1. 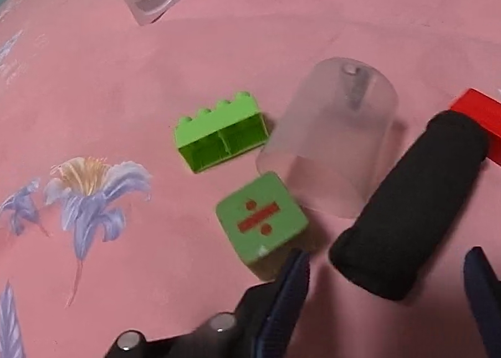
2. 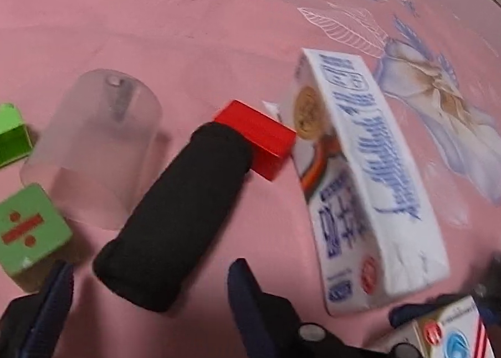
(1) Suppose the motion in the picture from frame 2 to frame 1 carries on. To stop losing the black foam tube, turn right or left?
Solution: right
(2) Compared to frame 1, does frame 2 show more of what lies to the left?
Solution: no
